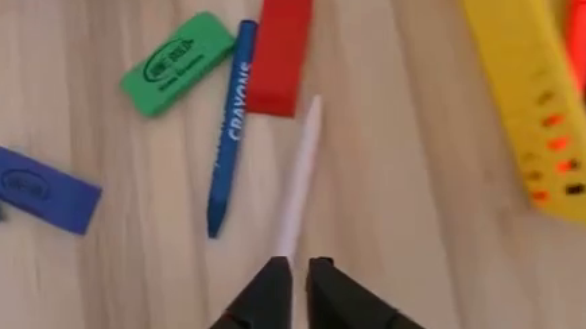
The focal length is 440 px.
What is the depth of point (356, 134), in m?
0.178
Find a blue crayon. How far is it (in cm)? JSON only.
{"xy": [229, 127], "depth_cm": 17.6}
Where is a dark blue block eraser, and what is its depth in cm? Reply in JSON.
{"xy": [38, 188], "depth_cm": 18.3}
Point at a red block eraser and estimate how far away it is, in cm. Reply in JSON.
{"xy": [279, 51], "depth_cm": 17.9}
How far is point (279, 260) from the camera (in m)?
0.104
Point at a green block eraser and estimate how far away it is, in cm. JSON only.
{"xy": [177, 62], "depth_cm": 18.4}
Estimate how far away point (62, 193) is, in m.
0.182
